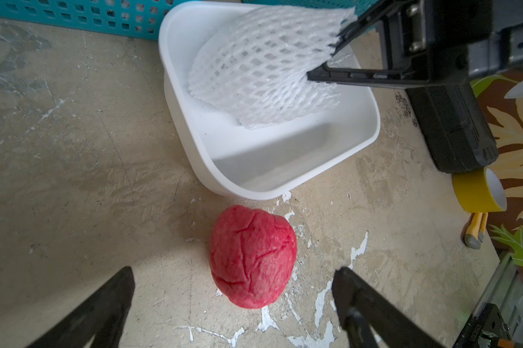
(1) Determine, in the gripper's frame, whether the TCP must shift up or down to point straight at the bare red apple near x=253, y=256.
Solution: down
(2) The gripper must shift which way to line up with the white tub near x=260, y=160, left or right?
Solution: right
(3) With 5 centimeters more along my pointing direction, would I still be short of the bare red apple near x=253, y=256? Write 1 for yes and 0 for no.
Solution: 0
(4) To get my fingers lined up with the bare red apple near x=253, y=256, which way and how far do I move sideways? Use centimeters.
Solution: 1.2 centimeters right
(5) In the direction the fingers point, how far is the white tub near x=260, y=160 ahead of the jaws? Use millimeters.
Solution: 148 millimeters
